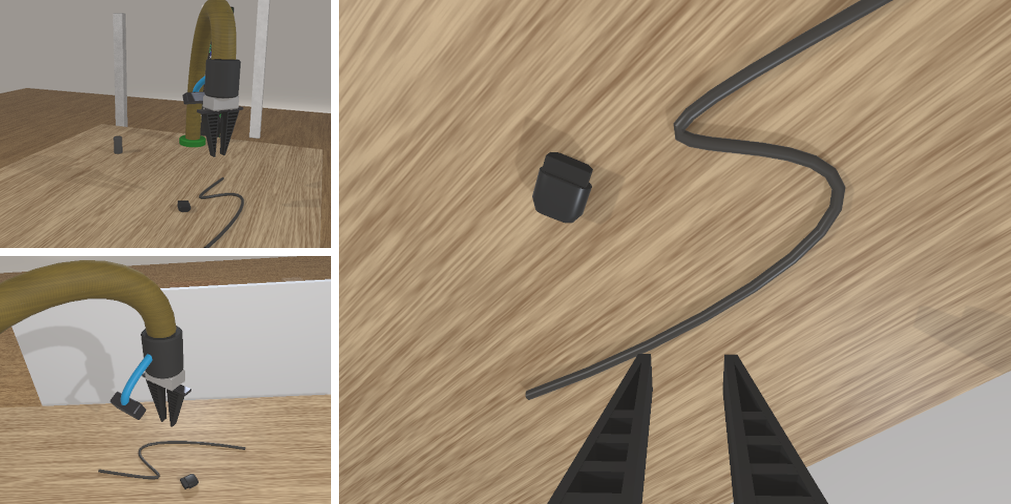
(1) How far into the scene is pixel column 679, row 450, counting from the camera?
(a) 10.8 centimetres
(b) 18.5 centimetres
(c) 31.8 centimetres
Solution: (c)
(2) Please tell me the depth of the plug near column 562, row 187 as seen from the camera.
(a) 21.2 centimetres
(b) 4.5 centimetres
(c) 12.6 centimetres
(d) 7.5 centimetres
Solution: (a)
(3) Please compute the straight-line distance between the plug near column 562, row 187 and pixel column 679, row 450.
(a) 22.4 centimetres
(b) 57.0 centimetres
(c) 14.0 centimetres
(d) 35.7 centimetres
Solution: (a)
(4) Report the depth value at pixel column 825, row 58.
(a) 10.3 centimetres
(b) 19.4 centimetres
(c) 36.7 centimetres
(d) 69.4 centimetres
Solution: (b)
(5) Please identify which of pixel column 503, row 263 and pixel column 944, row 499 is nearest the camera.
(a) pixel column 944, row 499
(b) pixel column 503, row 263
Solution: (b)
